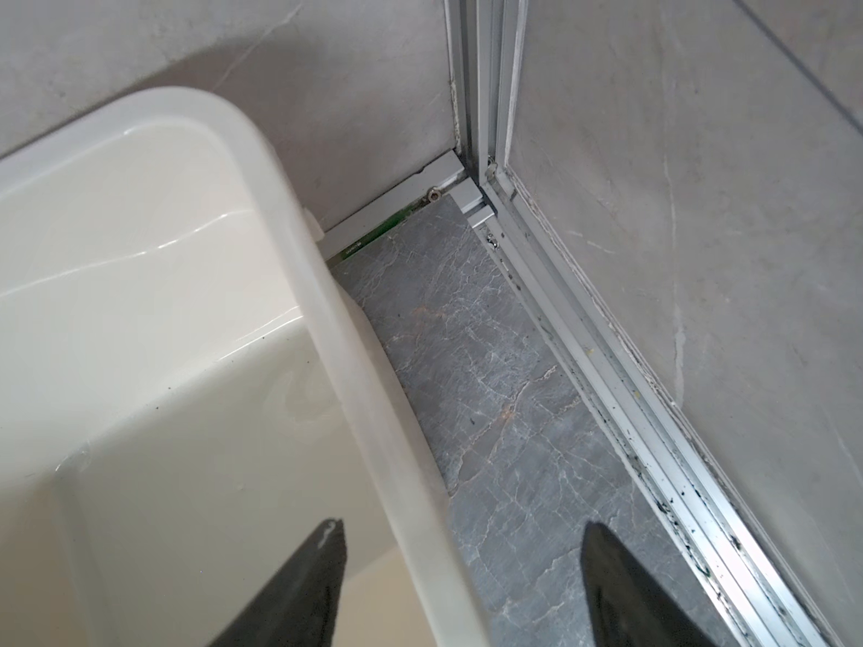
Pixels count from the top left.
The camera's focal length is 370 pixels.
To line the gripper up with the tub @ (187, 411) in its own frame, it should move 215 millimetres to the left and 89 millimetres down.
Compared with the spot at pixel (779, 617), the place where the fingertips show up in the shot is higher.
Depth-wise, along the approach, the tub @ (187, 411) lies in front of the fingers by 159 millimetres.
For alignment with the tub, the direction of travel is left.
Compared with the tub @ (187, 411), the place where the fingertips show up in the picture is lower.
